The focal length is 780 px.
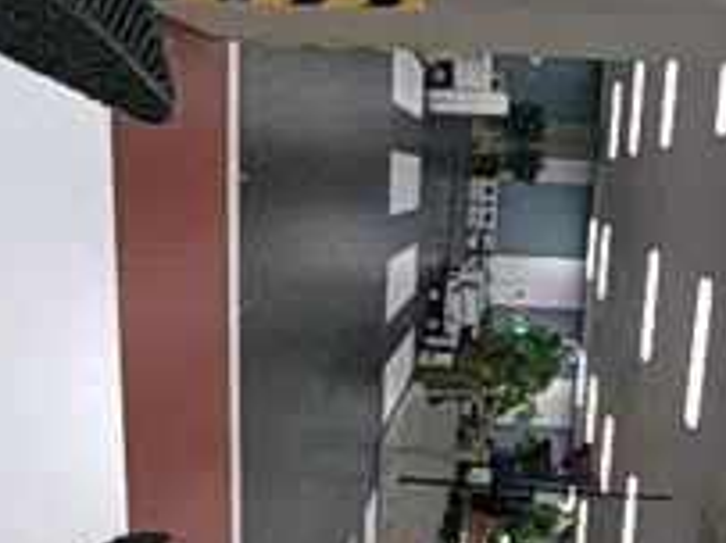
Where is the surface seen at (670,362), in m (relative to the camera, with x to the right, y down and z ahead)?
(3.018, 0.887, 7.213)

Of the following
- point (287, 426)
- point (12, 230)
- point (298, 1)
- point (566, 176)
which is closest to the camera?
point (12, 230)

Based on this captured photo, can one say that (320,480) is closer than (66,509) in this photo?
No

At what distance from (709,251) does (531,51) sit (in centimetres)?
427.5

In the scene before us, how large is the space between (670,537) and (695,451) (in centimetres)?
110.9

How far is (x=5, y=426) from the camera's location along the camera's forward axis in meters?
0.428

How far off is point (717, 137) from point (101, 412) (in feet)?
21.453

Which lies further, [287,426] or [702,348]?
[702,348]

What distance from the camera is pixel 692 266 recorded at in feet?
21.832

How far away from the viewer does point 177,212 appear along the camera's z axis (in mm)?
2694

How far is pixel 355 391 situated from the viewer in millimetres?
5669

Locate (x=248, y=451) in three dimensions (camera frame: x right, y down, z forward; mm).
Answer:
(-488, 797, 3475)

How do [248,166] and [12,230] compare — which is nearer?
[12,230]

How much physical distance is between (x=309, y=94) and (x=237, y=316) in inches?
55.88

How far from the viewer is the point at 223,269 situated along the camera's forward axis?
3109 mm

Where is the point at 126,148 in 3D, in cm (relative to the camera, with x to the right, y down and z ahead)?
(-64.9, -34.3, 234.2)

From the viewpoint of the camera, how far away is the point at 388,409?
6996 millimetres

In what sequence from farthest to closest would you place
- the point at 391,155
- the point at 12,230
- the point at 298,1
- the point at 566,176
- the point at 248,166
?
the point at 566,176
the point at 391,155
the point at 248,166
the point at 298,1
the point at 12,230

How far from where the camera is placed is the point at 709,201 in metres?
6.252

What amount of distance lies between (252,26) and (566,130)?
10540mm

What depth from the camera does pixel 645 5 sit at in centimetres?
184.7

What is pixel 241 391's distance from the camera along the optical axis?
334.6cm

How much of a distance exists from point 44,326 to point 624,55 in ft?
7.898
